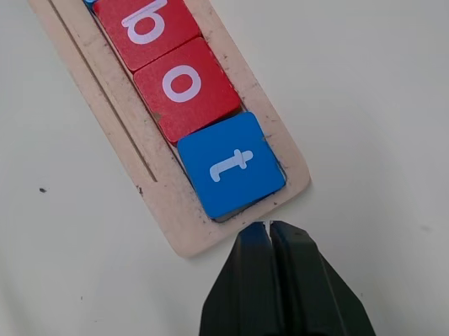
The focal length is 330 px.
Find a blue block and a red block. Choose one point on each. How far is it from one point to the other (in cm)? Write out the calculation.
Blue block: at (232, 166), depth ≈ 12.2 cm
Red block: at (186, 90), depth ≈ 12.9 cm
Difference across the image ≈ 3.5 cm
Depth difference = 12.9 − 12.2 = 0.7 cm
Straight-line distance = √(difference across the image² + depth difference²) = √(3.5² + 0.7²) = 3.6 cm
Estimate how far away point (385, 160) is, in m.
0.14
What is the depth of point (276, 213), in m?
0.13
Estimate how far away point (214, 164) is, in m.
0.12
